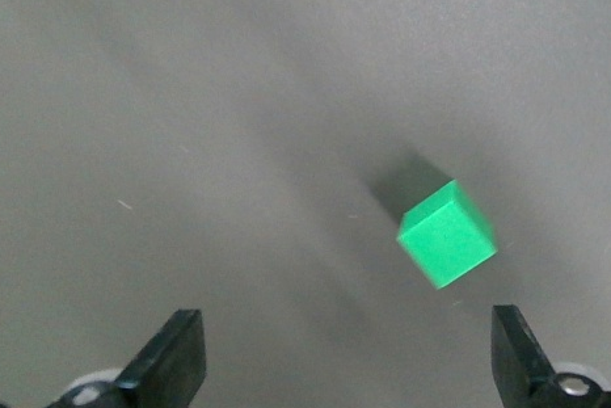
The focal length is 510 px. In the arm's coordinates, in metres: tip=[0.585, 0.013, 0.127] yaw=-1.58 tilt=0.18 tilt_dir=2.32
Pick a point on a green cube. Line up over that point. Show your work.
Green cube: pixel (446, 235)
Where the gripper would land: (392, 214)
Gap right in the picture ~ 0.030 m
Gap up in the picture ~ 0.002 m
Picture right, in the arm's axes = (cos(yaw), sin(yaw)) = (cos(-1.58), sin(-1.58)) = (-0.009, -1.000)
Picture up, in the arm's axes = (-sin(yaw), cos(yaw)) = (1.000, -0.009)
Move = gap right * picture right + gap up * picture up = 0.030 * (-0.009, -1.000) + 0.002 * (1.000, -0.009) = (0.002, -0.030) m
Goal = tip + move = (0.585, 0.013) + (0.002, -0.030) = (0.587, -0.017) m
Distance to move = sqrt(0.002**2 + (-0.030)**2) = 0.030 m
Lined up to begin with (within 0.02 m)? 0.030 >= 0.02, so no
